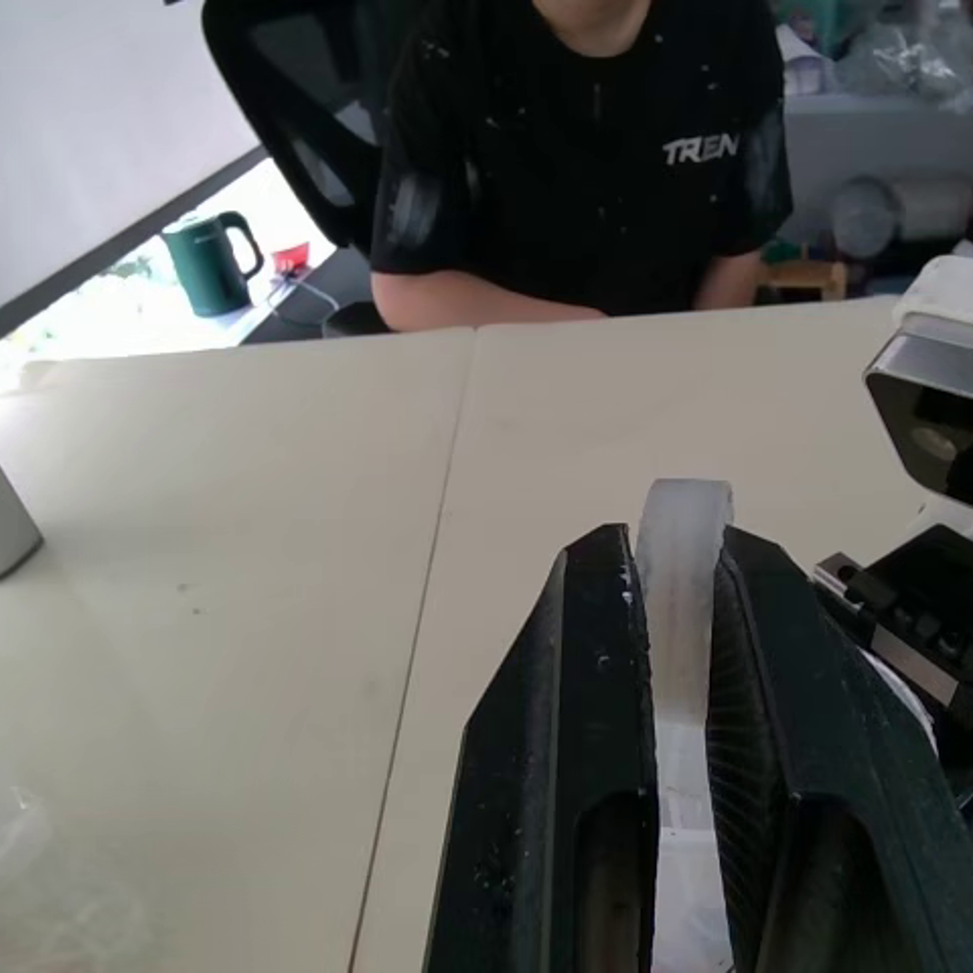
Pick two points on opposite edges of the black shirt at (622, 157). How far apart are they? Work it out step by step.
Actual size ≈ 41.8 cm
Endpoints: (386, 157), (783, 157)
Size in pixels = 783 − 386 = 397 px
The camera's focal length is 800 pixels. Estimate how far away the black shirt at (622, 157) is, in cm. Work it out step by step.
Depth = focal length × actual size ÷ size in pixels = 800 × 41.8 ÷ 397 = 84.2 cm
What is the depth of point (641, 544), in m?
0.09
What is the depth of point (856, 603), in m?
0.16
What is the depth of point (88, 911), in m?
0.28
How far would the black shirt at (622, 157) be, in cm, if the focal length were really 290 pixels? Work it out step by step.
Depth = focal length × actual size ÷ size in pixels = 290 × 41.8 ÷ 397 = 30.5 cm
